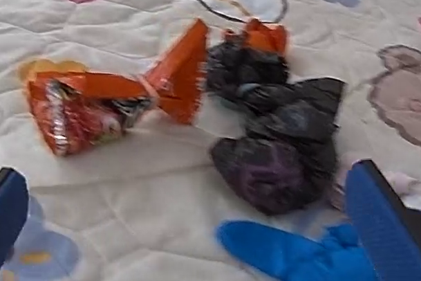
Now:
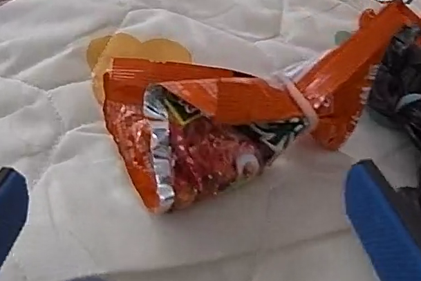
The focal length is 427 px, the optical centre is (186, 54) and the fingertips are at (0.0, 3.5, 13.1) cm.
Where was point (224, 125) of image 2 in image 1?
[93, 99]
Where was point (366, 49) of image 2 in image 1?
[187, 48]
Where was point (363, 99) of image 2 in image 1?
[201, 86]
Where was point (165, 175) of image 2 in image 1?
[60, 131]
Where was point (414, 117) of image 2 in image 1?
[248, 98]
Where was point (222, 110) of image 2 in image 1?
[90, 88]
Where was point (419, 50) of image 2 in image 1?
[253, 52]
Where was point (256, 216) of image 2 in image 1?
[122, 159]
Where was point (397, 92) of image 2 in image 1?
[235, 82]
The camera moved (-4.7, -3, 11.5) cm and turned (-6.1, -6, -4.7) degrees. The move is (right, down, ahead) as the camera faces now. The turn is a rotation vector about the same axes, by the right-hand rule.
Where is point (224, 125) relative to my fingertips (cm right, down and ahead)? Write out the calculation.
Same point in image 1: (93, 99)
Lens distortion: small
With the camera's turn undone = (93, 99) rotated by (6.1, 6, 4.7) degrees = (138, 47)
Shift in x = 138 - 224 = -86 px
Pixels from centre = 138 - 186 = -48 px
Depth = (focal length * move right - pixels from centre * move ahead) / shift = (427 * (-4.7) - (-48) * 11.5) / (-86) = (-2006.9 - (-552)) / (-86) = -1454.9 / (-86) = 16.9 cm
Right of the camera = (x - centre x) * depth / focal length = (224 - 186) * 16.9 / 427 = 1.5 cm
Down from the camera = (y - centre y) * depth / focal length = (125 - 54) * 16.9 / 427 = 2.8 cm
From the fingertips = (right, down, depth) - fingertips = (1.5, 2.8, 16.9) - (0.0, 3.5, 13.1) = (1.5, -0.7, 3.8) cm
Between the fingers? no
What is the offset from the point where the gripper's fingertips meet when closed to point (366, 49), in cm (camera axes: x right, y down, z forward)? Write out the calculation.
Same point in image 1: (187, 48)
Lens distortion: too large to triangulate
Depth by eye ~ 17.4 cm
Right of the camera ~ 7.9 cm
Down from the camera ~ -0.2 cm
From the fingertips = (right, down, depth) - fingertips = (7.9, -0.2, 17.4) - (0.0, 3.5, 13.1) = (7.9, -3.7, 4.3) cm
Between the fingers? no
